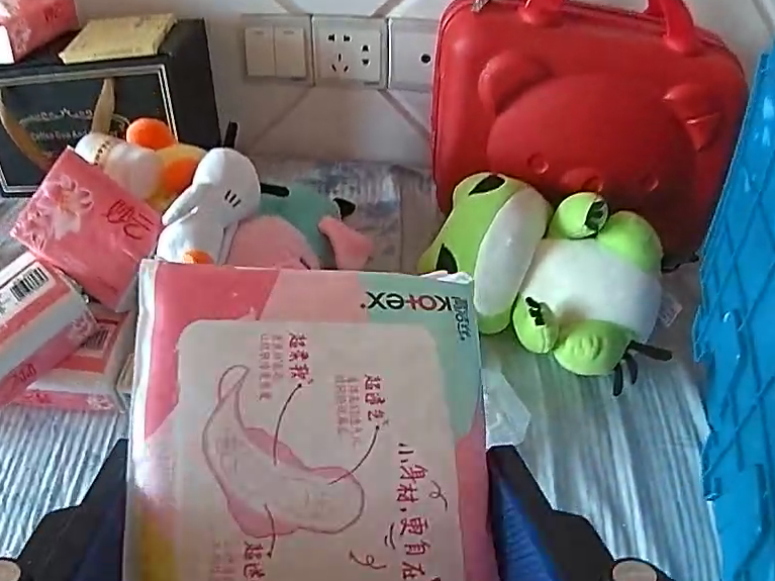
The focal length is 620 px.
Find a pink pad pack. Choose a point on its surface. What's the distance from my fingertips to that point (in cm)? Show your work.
Where the fingertips would meet: pixel (314, 466), depth ≈ 12.9 cm
Pink pad pack: pixel (78, 222), depth ≈ 46.3 cm
Ahead = object depth − fingertip depth = 46.3 − 12.9 = 33.4 cm
Right of the fingertips ≈ -18.3 cm
Down from the fingertips ≈ -9.4 cm
Straight-line distance = √(ahead² + right² + down²) = √(33.4² + (-18.3)² + (-9.4)²) = 39.2 cm
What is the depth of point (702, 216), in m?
0.508
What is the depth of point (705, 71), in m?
0.429
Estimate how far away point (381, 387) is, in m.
0.110
